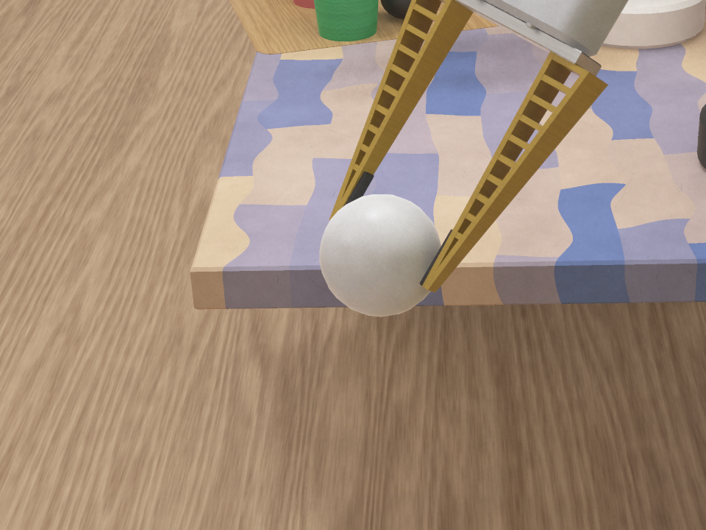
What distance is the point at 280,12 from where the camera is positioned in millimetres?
1285

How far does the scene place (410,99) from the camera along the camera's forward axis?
67.2 cm

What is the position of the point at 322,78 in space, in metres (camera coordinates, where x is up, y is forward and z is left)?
(0.148, 1.138, 0.024)

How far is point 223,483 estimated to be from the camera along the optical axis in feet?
5.85

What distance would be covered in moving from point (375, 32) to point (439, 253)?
0.61 metres

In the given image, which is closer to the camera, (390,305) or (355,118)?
(390,305)

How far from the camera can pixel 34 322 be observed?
7.072 feet

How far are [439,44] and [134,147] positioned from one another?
2102 mm

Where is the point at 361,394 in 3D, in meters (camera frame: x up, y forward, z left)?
(-0.175, 1.946, -0.011)

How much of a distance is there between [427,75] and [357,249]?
0.10 m

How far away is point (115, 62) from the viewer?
3.12m

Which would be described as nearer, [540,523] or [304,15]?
[304,15]

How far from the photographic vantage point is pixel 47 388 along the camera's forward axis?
1.99 metres

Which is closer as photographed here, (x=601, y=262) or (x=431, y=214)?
(x=601, y=262)

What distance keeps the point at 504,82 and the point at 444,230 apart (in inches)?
9.98

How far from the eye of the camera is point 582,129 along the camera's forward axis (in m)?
1.03

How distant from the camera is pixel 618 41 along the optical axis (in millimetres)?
1160
